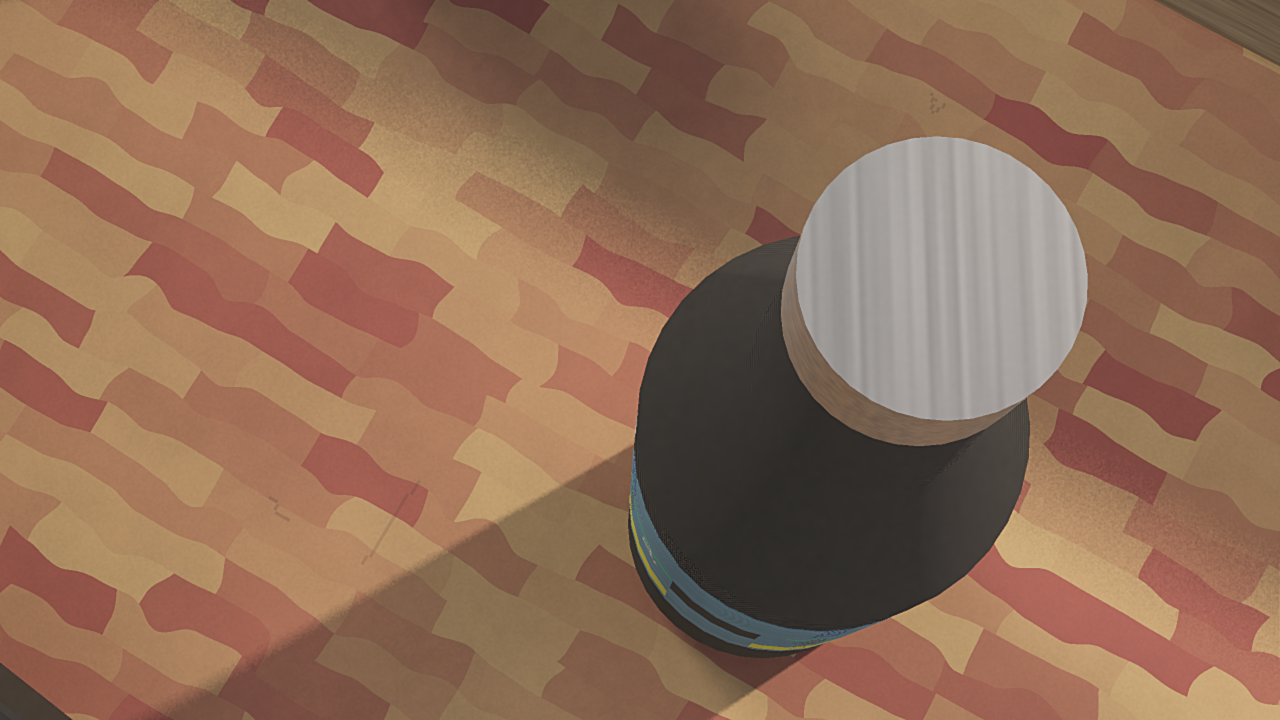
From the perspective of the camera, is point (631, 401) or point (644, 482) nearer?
point (644, 482)

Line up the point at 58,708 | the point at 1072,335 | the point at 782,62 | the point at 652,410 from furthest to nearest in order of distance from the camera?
the point at 782,62, the point at 58,708, the point at 652,410, the point at 1072,335

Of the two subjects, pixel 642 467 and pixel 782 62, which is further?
pixel 782 62

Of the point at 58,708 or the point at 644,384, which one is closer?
the point at 644,384

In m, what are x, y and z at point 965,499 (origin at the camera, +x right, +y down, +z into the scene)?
(0.045, 0.019, 0.252)

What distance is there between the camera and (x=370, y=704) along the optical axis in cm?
40.6

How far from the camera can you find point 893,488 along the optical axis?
233 millimetres

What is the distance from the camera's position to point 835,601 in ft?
0.88

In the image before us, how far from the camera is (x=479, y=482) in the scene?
41.6 cm

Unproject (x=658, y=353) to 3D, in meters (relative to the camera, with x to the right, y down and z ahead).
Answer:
(0.003, -0.001, 0.277)

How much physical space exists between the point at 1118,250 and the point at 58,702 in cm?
26.1

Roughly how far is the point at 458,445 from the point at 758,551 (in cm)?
16.7

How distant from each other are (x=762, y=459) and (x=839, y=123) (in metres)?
0.20

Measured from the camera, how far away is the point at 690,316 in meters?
0.27

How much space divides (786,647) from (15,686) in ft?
0.55

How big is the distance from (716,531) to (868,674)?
0.514ft

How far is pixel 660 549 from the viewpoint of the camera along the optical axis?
1.013 ft

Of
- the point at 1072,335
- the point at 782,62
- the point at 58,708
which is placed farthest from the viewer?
the point at 782,62

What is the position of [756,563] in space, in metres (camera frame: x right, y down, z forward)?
(0.017, 0.029, 0.263)

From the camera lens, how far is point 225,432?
1.369ft

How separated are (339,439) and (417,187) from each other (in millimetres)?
62

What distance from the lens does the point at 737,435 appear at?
24.6cm

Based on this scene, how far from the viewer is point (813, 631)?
29.7cm
